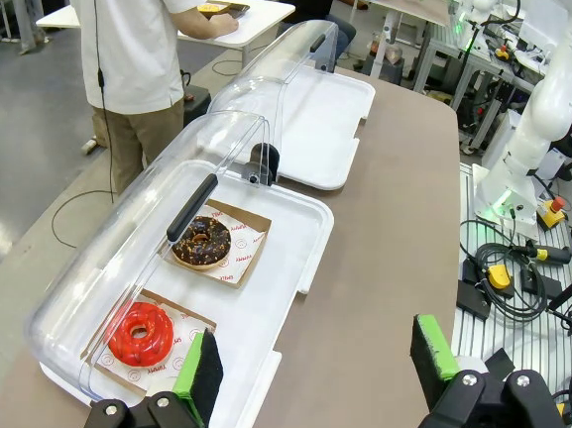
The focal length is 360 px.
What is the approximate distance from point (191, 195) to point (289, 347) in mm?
248

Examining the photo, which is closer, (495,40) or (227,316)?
(227,316)

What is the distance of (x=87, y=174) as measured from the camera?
1.736 metres

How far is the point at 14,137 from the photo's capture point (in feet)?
6.192

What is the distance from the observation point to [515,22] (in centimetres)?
212.2

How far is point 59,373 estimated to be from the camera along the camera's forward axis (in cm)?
26.9

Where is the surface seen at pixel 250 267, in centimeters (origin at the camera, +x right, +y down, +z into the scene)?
(-5.3, 8.0, 52.7)

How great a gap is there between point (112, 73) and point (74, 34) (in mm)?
3181

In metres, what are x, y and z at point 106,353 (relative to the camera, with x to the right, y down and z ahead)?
(-0.235, 0.181, 0.405)

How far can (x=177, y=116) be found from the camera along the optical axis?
39.09 inches

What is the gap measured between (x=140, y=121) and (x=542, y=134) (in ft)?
3.513

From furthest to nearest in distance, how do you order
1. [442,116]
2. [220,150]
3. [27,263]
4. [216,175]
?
1. [27,263]
2. [442,116]
3. [220,150]
4. [216,175]

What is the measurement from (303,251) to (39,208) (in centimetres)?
167.1

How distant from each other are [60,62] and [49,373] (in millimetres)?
3170

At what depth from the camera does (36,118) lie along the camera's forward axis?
2.038 m

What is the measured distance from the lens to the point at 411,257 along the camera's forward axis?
0.600 meters

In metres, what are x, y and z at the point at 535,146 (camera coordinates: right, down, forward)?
(0.636, -0.178, 0.751)

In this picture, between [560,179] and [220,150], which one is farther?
[560,179]

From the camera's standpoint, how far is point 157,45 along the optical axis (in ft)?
2.579

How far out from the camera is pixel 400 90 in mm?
992

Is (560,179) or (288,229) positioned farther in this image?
(560,179)

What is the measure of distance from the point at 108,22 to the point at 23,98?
2.259 meters

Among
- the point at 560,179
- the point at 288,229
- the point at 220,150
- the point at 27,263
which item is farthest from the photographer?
the point at 560,179
